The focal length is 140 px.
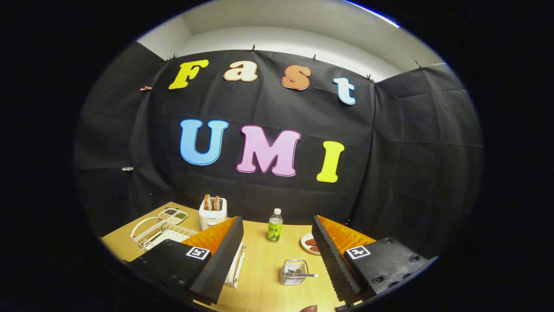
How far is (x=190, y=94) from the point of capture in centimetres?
68.5

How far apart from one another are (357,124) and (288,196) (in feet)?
2.521

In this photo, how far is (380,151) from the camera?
0.880m

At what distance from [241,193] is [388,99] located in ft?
4.467

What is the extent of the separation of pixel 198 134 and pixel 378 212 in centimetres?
134.5

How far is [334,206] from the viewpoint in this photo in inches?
36.51

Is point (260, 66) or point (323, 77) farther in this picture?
point (323, 77)

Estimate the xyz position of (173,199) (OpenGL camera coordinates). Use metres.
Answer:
(-0.740, -0.295, -0.737)

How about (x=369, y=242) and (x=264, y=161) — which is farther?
(x=264, y=161)

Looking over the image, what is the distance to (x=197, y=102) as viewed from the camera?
0.705 metres

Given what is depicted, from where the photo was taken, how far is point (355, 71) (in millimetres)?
862

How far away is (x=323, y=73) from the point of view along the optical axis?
82.8 centimetres

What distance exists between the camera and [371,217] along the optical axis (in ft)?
2.700

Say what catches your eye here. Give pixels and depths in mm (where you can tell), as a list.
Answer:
- white wire dish rack [166, 234]
- divided tray [172, 215]: 557 mm
- white toaster [212, 212]: 507 mm
- small wire basket [292, 273]
- green-labelled bottle [275, 225]: 546 mm

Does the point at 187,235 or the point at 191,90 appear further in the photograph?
the point at 191,90

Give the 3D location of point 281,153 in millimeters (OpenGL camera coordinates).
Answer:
(4, 55, -832)

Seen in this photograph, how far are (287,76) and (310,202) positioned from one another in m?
0.985

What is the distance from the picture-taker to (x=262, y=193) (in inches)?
32.60
